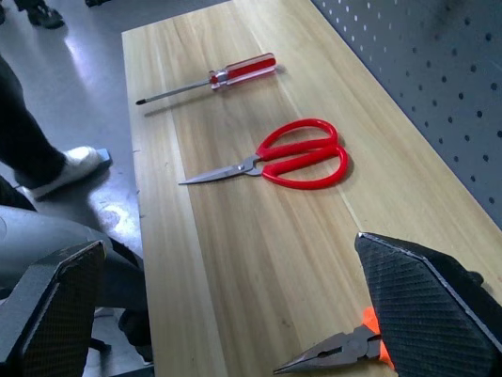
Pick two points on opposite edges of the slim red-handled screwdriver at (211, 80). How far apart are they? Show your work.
True span ~ 18.2 cm
Edge pixels: (136, 103), (275, 61)
Span in pixels = sqrt((275 - 136)**2 + (103 - 61)**2) = 145 px
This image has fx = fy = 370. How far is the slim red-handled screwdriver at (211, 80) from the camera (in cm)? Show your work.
Distance = focal length * true span / span in pixels = 370 * 18.2 / 145 = 46.4 cm
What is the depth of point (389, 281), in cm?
8.7
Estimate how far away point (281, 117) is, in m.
0.42
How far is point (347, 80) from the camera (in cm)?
43.1
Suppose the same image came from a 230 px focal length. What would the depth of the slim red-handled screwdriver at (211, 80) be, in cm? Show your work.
Distance = focal length * true span / span in pixels = 230 * 18.2 / 145 = 28.9 cm
